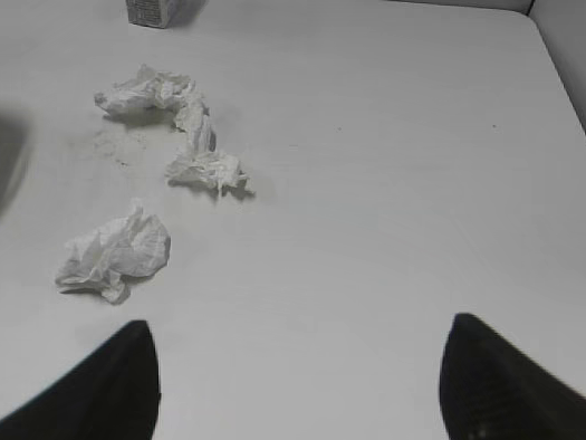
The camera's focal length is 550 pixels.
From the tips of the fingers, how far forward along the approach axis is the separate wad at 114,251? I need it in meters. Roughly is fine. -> 0.22
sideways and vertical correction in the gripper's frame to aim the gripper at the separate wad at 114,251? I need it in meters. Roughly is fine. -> 0.12 to the left; 0.07 down
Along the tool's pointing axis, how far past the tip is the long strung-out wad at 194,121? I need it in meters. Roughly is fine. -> 0.36
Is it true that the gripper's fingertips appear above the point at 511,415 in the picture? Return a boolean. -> True
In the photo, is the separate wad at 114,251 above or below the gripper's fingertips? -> Above
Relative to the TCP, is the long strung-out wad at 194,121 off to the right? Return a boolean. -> False
